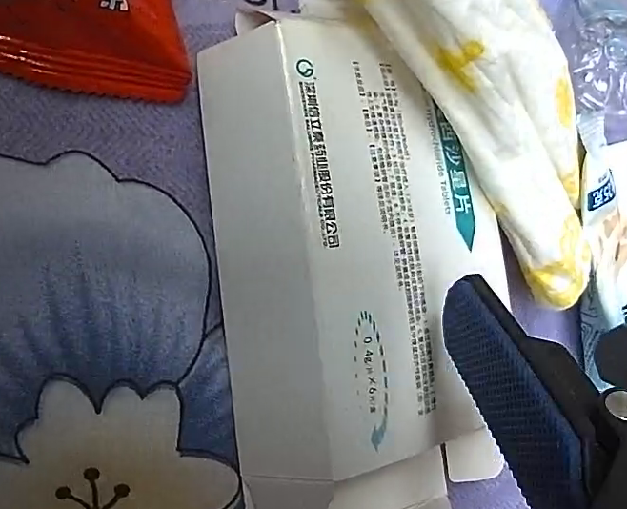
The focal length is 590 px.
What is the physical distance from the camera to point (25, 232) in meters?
0.118

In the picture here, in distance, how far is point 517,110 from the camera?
13.3cm

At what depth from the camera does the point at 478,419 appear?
0.145 meters

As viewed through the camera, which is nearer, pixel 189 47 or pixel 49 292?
pixel 49 292

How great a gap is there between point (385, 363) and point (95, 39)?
0.097m

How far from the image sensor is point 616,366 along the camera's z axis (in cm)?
16.1

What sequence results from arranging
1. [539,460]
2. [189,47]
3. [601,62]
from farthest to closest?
[601,62] > [189,47] > [539,460]

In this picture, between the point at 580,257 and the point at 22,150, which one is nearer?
the point at 22,150

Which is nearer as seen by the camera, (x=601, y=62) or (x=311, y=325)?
(x=311, y=325)

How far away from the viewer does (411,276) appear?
5.37 inches

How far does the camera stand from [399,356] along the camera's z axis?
0.133 metres

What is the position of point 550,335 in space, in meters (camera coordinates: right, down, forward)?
(0.084, 0.032, 0.196)

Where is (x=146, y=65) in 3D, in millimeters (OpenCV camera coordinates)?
(-39, -44, 127)

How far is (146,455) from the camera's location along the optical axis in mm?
124

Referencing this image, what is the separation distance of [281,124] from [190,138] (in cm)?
2.8

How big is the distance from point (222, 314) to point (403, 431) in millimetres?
51

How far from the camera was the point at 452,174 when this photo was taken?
147 mm

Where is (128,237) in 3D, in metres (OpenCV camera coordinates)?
(-0.042, -0.003, 0.129)

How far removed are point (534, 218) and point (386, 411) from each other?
0.064 m

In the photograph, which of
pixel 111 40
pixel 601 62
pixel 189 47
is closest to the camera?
pixel 111 40

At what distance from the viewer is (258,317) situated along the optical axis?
13.2 cm

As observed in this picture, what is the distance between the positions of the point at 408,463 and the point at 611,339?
7.0 cm

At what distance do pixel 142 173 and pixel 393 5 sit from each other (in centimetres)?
6.9
